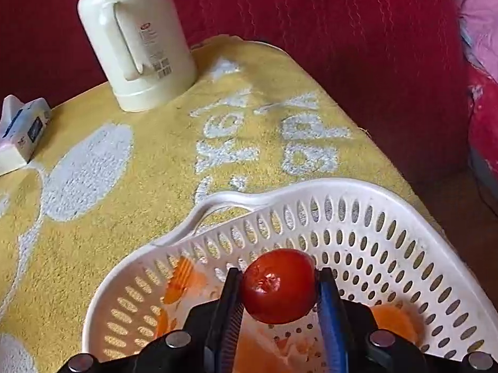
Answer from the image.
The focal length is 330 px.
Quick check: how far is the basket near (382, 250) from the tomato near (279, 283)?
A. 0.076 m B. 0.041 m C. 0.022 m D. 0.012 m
A. 0.076 m
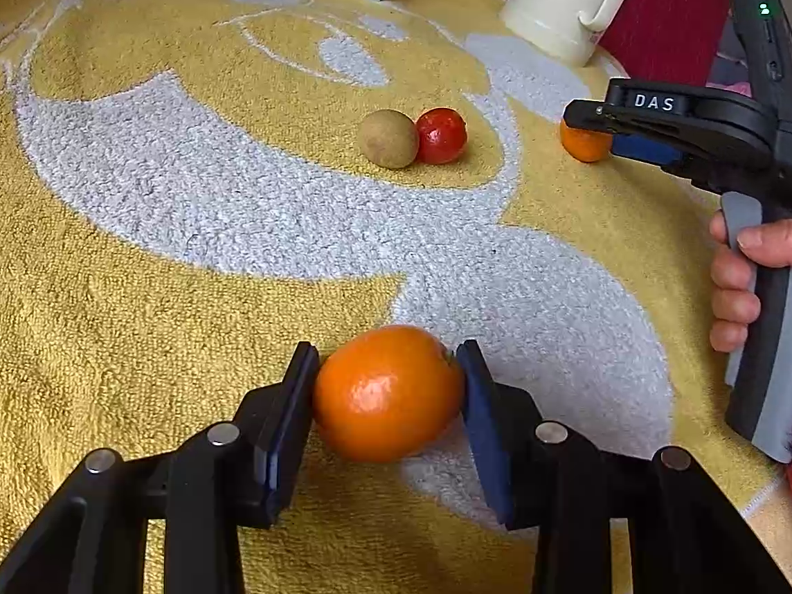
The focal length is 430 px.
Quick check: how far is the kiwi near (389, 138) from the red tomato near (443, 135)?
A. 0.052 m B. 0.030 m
B. 0.030 m
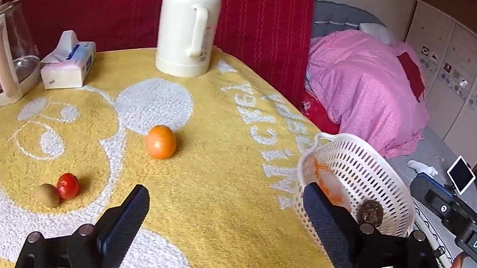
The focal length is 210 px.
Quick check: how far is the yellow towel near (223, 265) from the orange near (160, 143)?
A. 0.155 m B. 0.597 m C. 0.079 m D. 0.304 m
A. 0.155 m
